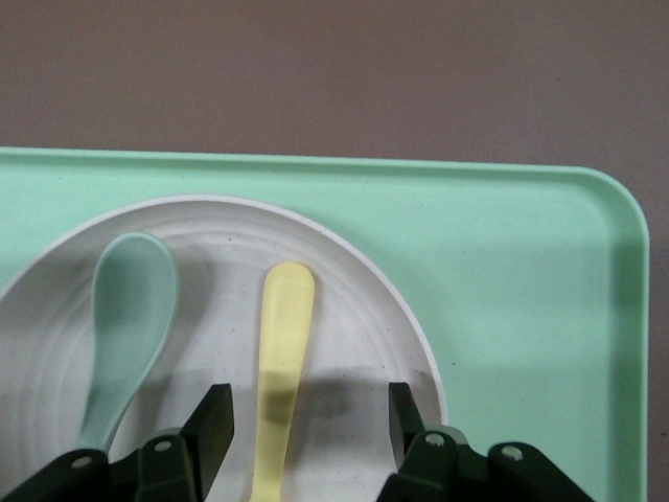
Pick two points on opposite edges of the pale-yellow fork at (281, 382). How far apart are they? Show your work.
Actual span: about 1.8 cm
Edge pixels: (257, 380), (298, 384)
Apparent span = sqrt((298 - 257)^2 + (384 - 380)^2) = 41 px
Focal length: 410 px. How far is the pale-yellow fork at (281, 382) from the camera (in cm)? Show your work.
Depth = focal length * actual span / apparent span = 410 * 1.8 / 41 = 18.0 cm
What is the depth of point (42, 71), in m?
0.193
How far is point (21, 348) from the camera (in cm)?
16.7
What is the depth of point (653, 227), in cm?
19.8
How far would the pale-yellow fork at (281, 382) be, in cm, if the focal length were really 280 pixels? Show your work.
Depth = focal length * actual span / apparent span = 280 * 1.8 / 41 = 12.3 cm
